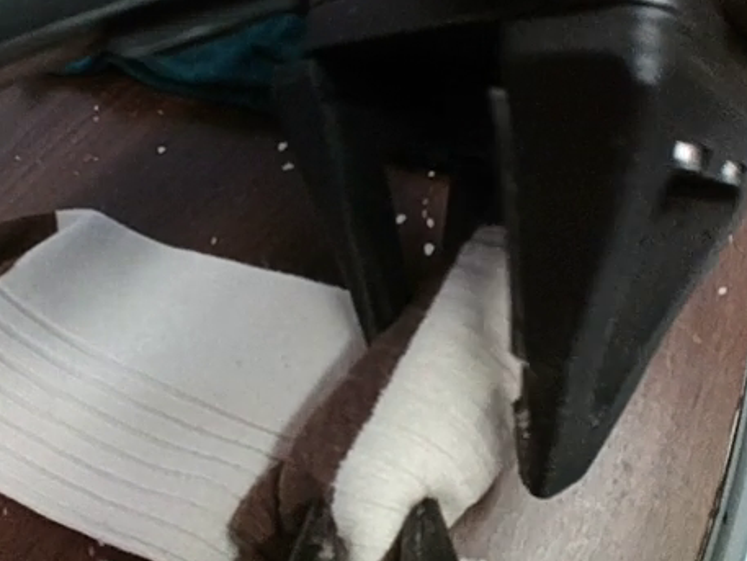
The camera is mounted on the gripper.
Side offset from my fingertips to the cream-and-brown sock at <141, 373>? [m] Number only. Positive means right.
-0.057
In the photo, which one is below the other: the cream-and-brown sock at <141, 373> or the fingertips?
the fingertips
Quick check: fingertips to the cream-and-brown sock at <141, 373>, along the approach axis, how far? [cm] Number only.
3.6
